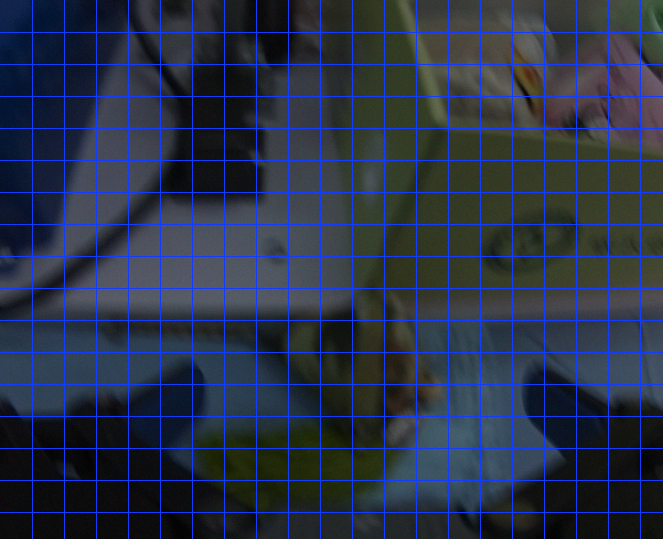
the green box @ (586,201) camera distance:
13.2cm
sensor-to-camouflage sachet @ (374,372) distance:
14.6cm
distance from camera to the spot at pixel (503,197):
12.6cm
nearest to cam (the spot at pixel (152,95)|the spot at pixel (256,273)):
the spot at pixel (256,273)
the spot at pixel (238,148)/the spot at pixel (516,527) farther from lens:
the spot at pixel (238,148)
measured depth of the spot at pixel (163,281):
16.7cm
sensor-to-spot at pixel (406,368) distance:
14.8cm
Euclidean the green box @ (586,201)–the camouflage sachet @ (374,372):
8.3cm
